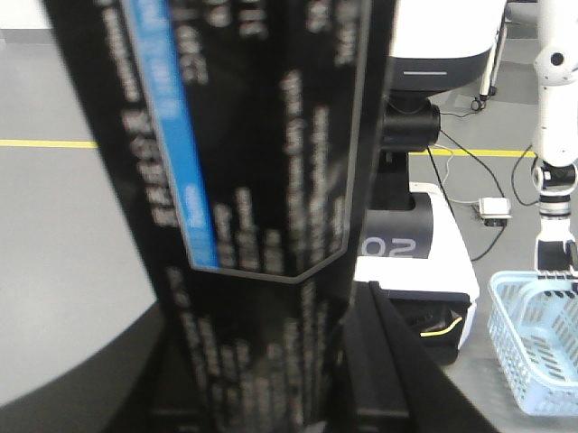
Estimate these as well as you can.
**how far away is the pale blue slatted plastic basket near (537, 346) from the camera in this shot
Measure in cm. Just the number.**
118.2

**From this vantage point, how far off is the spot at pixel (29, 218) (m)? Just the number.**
1.730

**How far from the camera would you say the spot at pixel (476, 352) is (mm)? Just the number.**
1265

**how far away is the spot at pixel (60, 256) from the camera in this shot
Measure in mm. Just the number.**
1563

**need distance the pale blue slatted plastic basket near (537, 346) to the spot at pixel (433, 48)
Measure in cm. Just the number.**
86.8

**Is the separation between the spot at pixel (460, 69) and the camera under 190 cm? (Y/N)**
Y

